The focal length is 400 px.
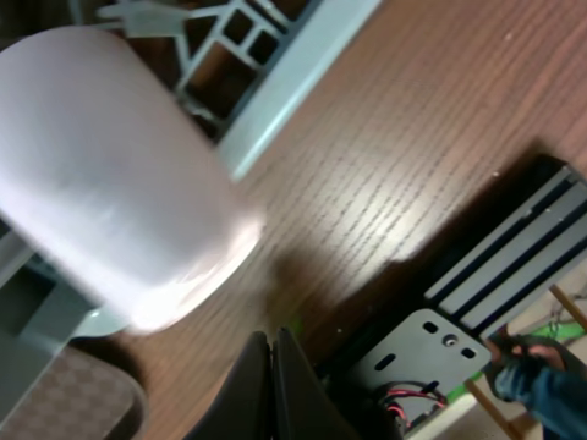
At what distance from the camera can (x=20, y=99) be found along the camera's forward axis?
0.337 ft

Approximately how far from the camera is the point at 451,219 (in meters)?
0.237

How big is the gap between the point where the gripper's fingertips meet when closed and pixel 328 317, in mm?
169

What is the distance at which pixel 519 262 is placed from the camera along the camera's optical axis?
233 mm

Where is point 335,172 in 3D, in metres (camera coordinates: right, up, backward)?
(0.022, 0.025, -0.216)

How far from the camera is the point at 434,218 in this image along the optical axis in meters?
0.235

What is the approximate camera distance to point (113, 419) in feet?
0.919

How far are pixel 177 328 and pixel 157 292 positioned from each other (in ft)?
0.506

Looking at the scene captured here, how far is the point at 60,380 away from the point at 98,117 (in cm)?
23.0

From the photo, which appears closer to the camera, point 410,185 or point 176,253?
point 176,253

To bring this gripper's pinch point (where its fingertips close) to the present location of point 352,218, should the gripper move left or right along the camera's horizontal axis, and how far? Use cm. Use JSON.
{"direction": "right", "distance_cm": 4.1}

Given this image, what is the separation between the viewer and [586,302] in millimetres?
1365

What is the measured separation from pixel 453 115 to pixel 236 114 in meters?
0.113

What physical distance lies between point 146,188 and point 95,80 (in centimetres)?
3.5

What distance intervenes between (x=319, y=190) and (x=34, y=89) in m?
0.145

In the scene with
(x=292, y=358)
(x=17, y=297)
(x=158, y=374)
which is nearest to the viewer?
(x=292, y=358)

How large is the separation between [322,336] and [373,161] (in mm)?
122

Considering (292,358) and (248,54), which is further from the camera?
(248,54)

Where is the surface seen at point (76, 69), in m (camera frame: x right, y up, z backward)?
(-0.062, 0.043, -0.108)

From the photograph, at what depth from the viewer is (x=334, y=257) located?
0.786ft

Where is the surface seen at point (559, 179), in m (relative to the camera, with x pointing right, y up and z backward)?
(0.137, 0.021, -0.215)

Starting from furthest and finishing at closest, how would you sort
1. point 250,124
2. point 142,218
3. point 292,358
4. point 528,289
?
point 528,289 > point 250,124 > point 142,218 > point 292,358

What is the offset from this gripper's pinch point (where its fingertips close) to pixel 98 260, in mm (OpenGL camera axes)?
(-46, 23, -11)

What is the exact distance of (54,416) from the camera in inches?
10.70

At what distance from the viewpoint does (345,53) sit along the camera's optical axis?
0.190 m

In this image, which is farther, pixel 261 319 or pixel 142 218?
pixel 261 319

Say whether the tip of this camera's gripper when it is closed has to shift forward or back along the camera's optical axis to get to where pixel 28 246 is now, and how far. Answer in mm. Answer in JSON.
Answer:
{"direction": "forward", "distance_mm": 50}
